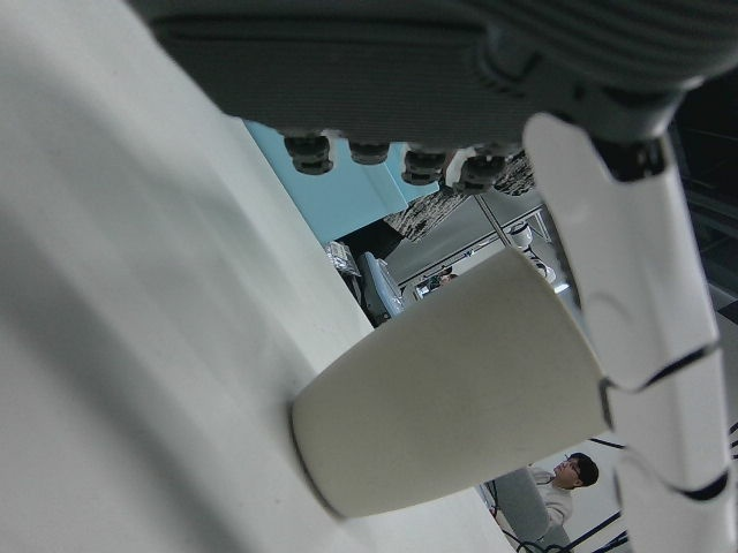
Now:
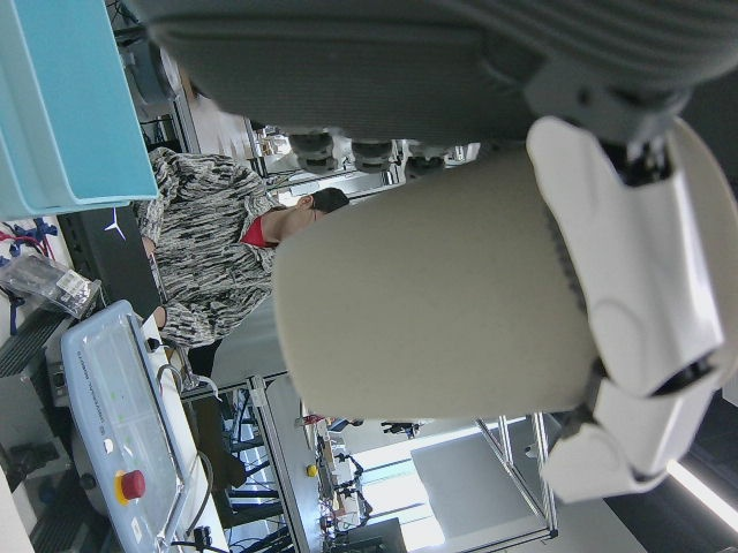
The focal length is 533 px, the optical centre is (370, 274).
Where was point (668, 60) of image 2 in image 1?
on the gripper
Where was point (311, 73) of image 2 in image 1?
on the gripper
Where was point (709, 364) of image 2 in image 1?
on the gripper
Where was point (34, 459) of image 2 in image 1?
hidden
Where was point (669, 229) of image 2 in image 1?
moved
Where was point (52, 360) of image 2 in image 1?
[377, 312]
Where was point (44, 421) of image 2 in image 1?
hidden
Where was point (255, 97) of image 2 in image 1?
on the gripper
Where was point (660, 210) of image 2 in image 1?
moved
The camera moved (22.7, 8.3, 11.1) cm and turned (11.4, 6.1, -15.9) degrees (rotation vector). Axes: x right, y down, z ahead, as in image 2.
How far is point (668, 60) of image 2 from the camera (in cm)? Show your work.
In image 1: it moves with the camera, so can't triangulate
Depth ≈ 5.9 cm
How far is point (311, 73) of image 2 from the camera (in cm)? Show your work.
In image 1: it moves with the camera, so can't triangulate
Depth ≈ 7.9 cm
